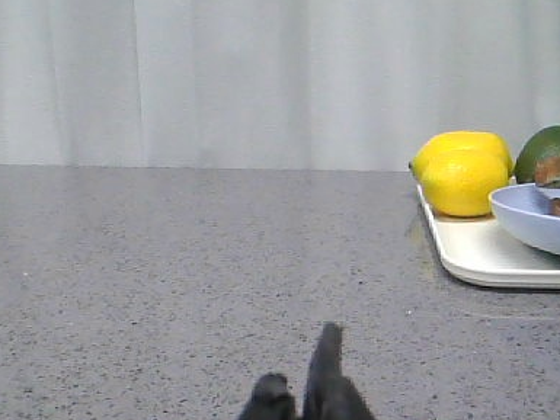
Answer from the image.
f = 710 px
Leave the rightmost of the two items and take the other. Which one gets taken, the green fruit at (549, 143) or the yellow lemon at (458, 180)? the yellow lemon
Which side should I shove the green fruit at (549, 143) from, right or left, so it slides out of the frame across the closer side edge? left
